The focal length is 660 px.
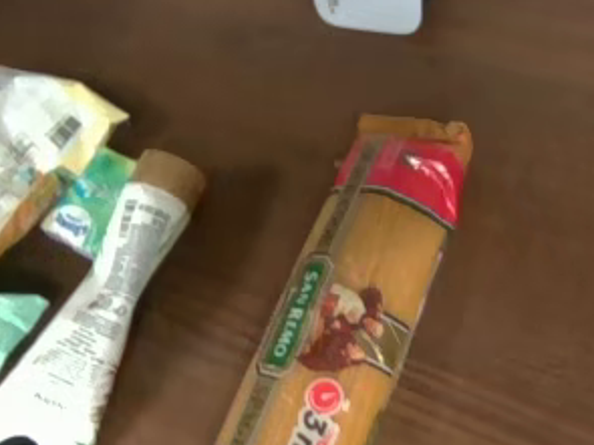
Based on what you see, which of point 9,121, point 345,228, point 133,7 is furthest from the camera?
point 133,7

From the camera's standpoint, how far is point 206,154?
51.0cm

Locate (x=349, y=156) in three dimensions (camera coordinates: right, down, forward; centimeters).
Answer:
(3.7, -4.5, 44.7)

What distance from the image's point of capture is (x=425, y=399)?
1.241ft

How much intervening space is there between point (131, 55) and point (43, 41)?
96mm

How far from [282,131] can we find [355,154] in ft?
0.272

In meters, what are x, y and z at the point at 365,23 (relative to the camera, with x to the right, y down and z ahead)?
(0.057, -0.162, 0.530)

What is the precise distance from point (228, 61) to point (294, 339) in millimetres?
275

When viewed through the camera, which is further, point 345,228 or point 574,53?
point 574,53

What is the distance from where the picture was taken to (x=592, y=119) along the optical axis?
44.7 centimetres

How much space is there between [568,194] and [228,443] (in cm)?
26.7

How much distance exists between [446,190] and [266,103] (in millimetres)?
178

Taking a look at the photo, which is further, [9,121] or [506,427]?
[9,121]

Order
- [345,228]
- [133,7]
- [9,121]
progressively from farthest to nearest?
[133,7]
[9,121]
[345,228]

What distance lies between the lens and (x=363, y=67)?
51.9 cm

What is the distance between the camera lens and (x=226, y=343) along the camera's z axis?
0.426m

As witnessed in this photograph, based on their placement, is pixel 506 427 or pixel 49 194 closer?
pixel 506 427

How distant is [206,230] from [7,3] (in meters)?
0.360

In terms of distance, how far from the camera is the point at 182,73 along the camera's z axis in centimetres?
56.1

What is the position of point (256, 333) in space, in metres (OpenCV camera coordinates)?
(-0.025, 0.072, 0.425)

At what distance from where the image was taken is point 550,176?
0.433 metres

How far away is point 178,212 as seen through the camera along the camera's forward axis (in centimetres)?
44.3

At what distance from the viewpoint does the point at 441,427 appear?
36.8 centimetres
